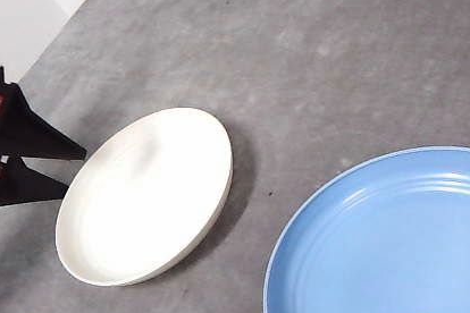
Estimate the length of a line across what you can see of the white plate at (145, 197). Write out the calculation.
True size ≈ 19.5 cm
Opposite edges: (72, 272), (220, 124)
Size in pixels = √((220 − 72)² + (272 − 124)²) = 209 px
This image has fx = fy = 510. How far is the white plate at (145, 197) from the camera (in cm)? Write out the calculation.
Depth = focal length × true size ÷ size in pixels = 510 × 19.5 ÷ 209 = 47.6 cm
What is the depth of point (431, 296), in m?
0.327
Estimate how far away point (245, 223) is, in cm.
43.4
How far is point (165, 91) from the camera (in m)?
0.601
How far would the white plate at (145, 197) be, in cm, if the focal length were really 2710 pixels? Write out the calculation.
Depth = focal length × true size ÷ size in pixels = 2710 × 19.5 ÷ 209 = 252.8 cm
